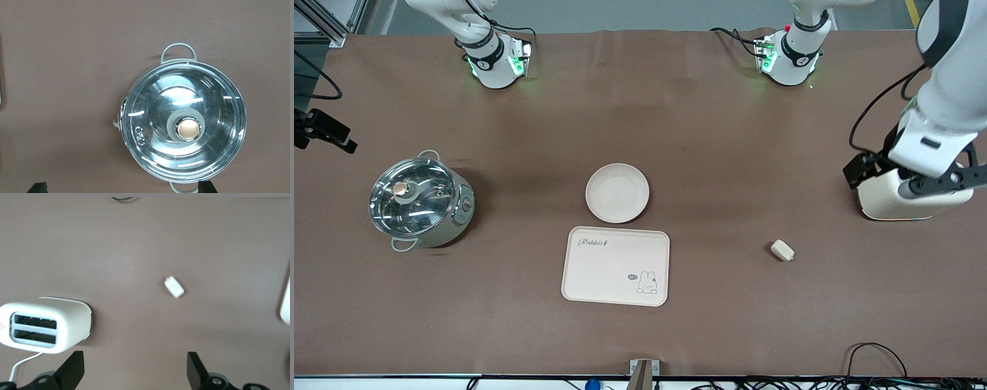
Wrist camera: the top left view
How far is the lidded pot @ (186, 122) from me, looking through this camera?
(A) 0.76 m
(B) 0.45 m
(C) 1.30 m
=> (B) 0.45 m
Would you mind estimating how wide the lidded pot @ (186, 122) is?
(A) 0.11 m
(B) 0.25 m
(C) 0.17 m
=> (B) 0.25 m
